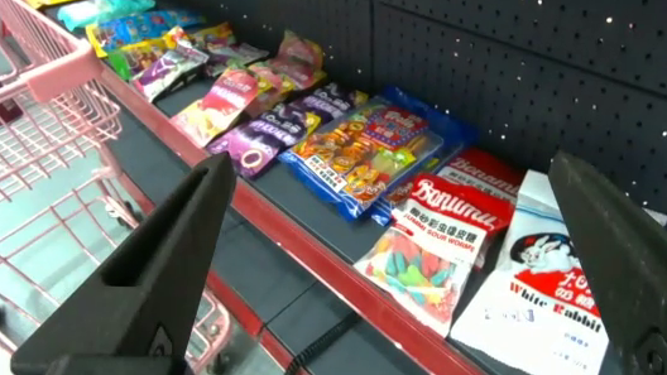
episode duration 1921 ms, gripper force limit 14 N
Q: Give me the range from the camera to the candy bags at (372, 143). Report lengths in m.
A: 0.577 meters
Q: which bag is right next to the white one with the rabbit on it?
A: The Bonauuum sour worms bag is next to it, on its left.
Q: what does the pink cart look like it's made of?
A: It looks like pink-coated metal wire with some plastic parts.
Q: Estimate the distance between the camera and the surface at (555, 253). Report lengths in m.
A: 0.418 meters
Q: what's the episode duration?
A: 1921 ms
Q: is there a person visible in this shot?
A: No, nobody in view.
Q: Hey, which is nearer the camera, the surface at (384, 311) or the surface at (270, 9)?
A: the surface at (384, 311)
